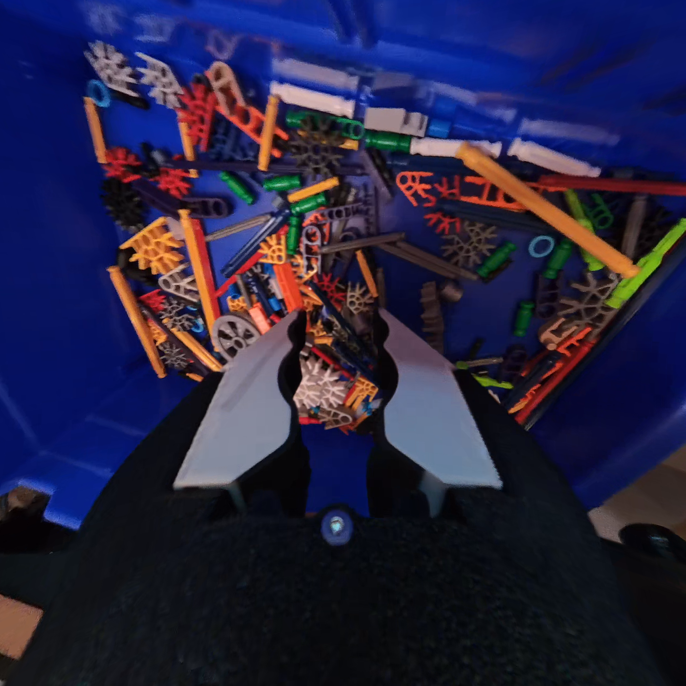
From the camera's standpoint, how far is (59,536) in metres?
0.41

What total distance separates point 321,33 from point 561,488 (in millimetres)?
117

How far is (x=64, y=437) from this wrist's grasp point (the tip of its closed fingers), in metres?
0.18

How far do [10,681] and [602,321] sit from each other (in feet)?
0.64

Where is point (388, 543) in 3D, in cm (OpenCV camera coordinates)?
(0.8, 3.4, 4.9)

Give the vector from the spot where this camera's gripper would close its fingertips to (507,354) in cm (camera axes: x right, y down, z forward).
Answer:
(8.7, 2.2, 0.1)

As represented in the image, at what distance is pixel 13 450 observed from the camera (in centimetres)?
14.8

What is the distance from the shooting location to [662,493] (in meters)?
0.19

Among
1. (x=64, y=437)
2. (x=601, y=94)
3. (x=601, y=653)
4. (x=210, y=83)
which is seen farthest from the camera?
(x=64, y=437)

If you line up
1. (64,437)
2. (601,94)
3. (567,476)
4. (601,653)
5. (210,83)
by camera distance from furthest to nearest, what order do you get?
(64,437), (567,476), (210,83), (601,94), (601,653)

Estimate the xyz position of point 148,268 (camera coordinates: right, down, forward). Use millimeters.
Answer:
(-116, -45, 172)

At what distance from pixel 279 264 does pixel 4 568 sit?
496 millimetres

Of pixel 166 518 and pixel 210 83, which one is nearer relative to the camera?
pixel 166 518

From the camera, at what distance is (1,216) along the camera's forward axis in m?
0.12

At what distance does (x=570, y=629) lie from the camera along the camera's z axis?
0.04 m

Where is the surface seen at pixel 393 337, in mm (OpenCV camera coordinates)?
(19, -2, 111)

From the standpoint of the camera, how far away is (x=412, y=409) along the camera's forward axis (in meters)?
0.08

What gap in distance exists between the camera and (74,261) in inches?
5.83

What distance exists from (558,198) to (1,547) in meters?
0.65

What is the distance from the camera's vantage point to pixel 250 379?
9.0 centimetres

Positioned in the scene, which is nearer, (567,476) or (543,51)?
(543,51)

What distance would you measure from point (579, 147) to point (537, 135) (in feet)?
0.05

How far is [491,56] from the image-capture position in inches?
2.42

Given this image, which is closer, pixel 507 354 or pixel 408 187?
pixel 408 187

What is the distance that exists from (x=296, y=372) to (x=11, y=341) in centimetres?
13.9

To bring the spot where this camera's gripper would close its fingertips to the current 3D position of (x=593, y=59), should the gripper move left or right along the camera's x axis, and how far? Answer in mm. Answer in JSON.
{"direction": "right", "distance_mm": 46}

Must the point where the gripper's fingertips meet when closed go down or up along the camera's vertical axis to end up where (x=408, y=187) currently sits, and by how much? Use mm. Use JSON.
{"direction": "up", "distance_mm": 51}
